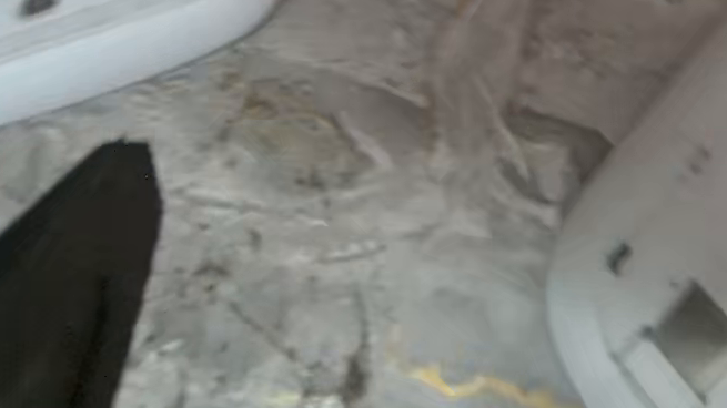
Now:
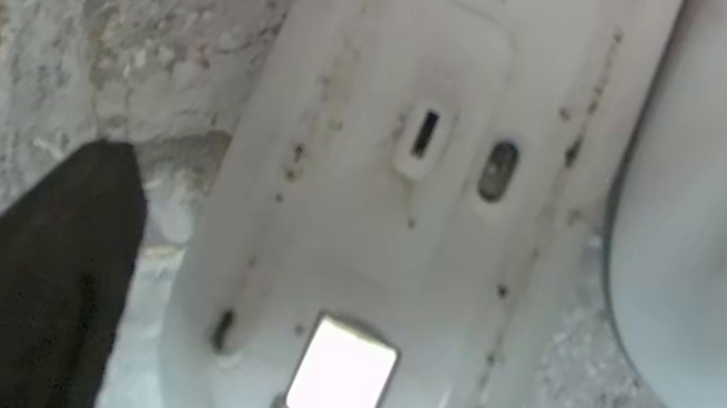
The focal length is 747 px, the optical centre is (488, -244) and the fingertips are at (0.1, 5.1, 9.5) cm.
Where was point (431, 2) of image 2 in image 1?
out of view
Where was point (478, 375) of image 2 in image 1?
out of view
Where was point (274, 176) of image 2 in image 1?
[680, 164]
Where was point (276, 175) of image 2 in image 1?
[682, 164]
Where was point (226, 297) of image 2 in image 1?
[626, 236]
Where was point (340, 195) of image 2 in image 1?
[726, 199]
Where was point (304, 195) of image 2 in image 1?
[701, 187]
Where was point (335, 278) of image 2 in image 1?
[709, 259]
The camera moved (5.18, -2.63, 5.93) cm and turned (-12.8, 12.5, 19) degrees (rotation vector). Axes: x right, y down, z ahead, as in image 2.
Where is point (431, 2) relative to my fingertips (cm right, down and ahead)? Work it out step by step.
Match in image 1: out of view, so can't triangulate
Depth by eye ≈ 11.1 cm
Right of the camera ≈ -0.9 cm
Down from the camera ≈ 3.4 cm
Offset = (right, down, depth) - fingertips = (-0.9, 3.4, 11.1) - (0.1, 5.1, 9.5) = (-1.0, -1.7, 1.6) cm
Between the fingers? no
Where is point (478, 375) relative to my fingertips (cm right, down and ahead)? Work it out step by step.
Match in image 1: out of view, so can't triangulate
Depth by eye ≈ 10.7 cm
Right of the camera ≈ -0.1 cm
Down from the camera ≈ 8.3 cm
Offset = (right, down, depth) - fingertips = (-0.1, 8.3, 10.7) - (0.1, 5.1, 9.5) = (-0.2, 3.2, 1.2) cm
Between the fingers? no
